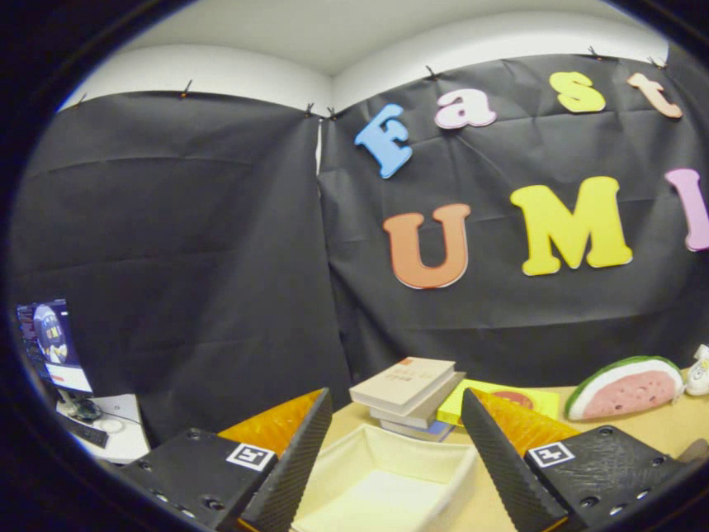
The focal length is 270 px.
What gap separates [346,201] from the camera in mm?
1114

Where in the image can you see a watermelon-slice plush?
(625, 387)

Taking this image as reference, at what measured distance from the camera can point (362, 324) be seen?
1.09 metres

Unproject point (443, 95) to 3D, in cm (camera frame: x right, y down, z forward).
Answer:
(31.9, -81.4, 82.9)

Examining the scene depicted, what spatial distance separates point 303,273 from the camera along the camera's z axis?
108.2 centimetres

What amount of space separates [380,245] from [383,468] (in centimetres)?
86.3

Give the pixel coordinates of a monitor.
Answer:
(53, 344)

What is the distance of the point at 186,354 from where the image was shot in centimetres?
77.5

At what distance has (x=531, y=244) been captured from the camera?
0.67 metres

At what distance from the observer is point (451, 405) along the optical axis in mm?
482

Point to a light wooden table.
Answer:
(656,429)

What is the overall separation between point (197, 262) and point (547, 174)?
48.18 inches

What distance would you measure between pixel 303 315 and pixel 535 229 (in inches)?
36.23

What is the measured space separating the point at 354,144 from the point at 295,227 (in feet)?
1.71

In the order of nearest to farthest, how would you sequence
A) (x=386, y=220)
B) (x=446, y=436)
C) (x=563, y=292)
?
(x=446, y=436) < (x=563, y=292) < (x=386, y=220)

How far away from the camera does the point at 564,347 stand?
578mm

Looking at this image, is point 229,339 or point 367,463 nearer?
point 367,463

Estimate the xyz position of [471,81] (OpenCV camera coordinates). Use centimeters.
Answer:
(41.6, -87.2, 73.6)

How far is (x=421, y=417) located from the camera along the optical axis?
458 mm

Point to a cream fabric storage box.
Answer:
(419,459)

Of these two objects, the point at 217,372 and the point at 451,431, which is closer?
the point at 451,431
